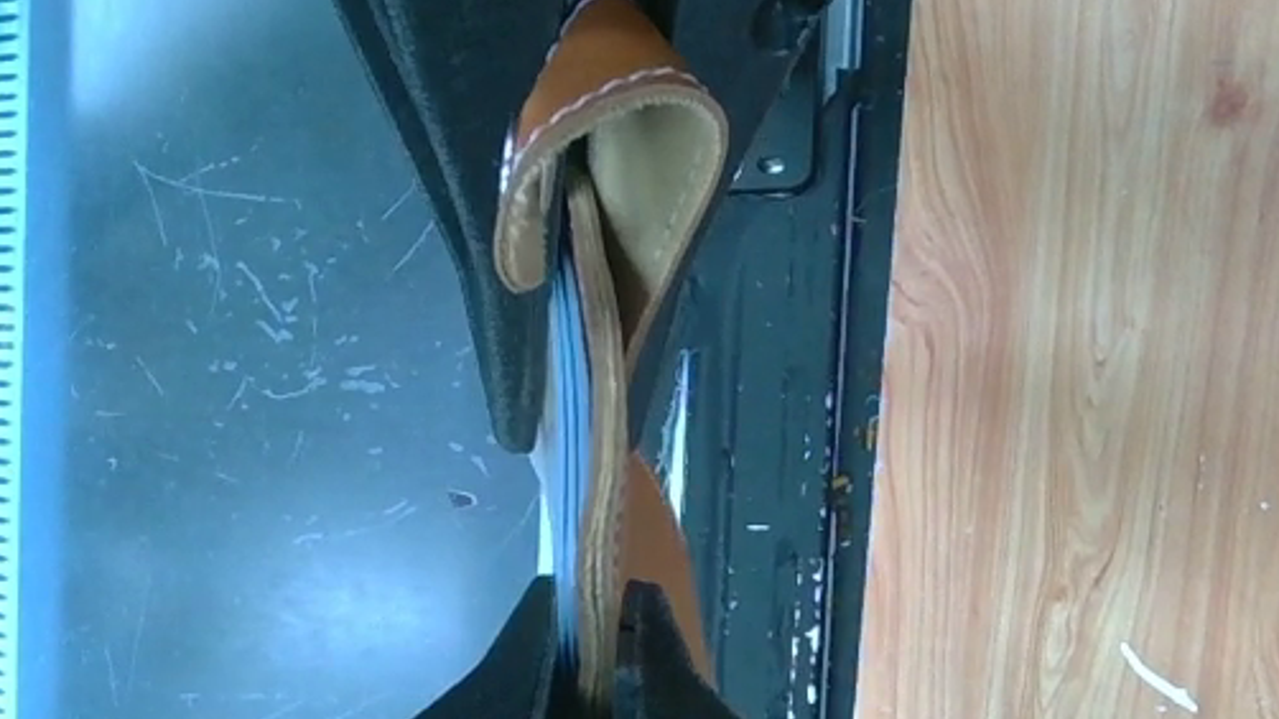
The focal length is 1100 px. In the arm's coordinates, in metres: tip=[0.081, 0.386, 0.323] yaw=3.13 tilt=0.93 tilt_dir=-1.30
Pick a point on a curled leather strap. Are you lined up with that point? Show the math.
Curled leather strap: at (648, 184)
Where the gripper would land if lowered vertically: (904, 517)
Gap right in the image: about 0.014 m, after correcting for the viewing angle (in raw pixels, the point is left of the landing spot)
Gap up in the image: about 0.050 m
Image right, in the arm's axes = (cos(yaw), sin(yaw)) = (cos(3.13), sin(3.13)) = (-1.000, 0.012)
Image up, in the arm's axes = (-sin(yaw), cos(yaw)) = (-0.012, -1.000)
Move = gap right * image right + gap up * image up = 0.014 * (-1.000, 0.012) + 0.050 * (-0.012, -1.000) = (-0.015, -0.050) m
Goal = tip + move = (0.081, 0.386) + (-0.015, -0.050) = (0.066, 0.336) m
Distance to move = sqrt((-0.015)^2 + (-0.050)^2) = 0.052 m
Lined up (within 0.02 m)? 0.052 >= 0.02, so no
